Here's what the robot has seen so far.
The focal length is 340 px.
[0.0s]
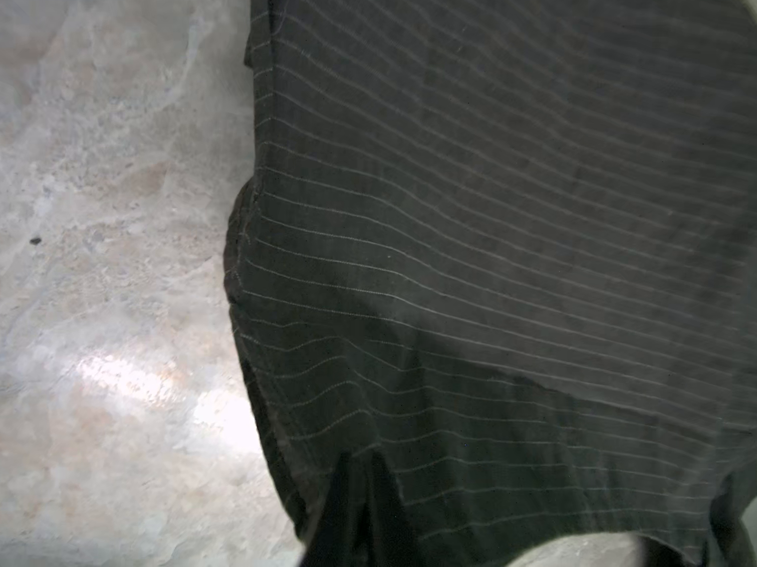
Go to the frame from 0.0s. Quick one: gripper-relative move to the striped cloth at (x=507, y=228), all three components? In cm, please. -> Your fingertips get to the striped cloth at (x=507, y=228) if you move the hand 10.8 cm to the right, 1.0 cm up and 16.2 cm forward.
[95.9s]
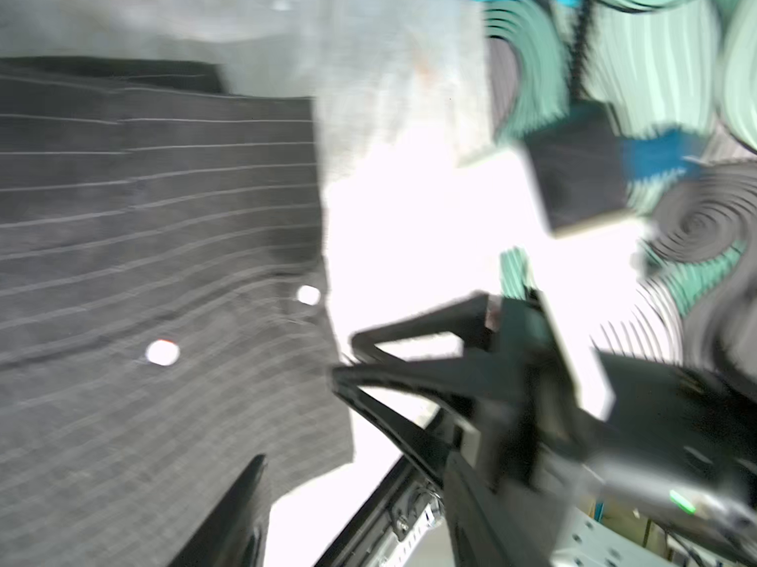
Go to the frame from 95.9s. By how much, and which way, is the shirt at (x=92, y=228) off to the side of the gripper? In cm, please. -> To line the gripper up with the shirt at (x=92, y=228), it needs to move 11.7 cm to the left.
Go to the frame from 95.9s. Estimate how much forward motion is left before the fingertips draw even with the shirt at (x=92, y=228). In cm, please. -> The shirt at (x=92, y=228) lies ahead of the gripper tips, along the gripper axis, by 8.3 cm.
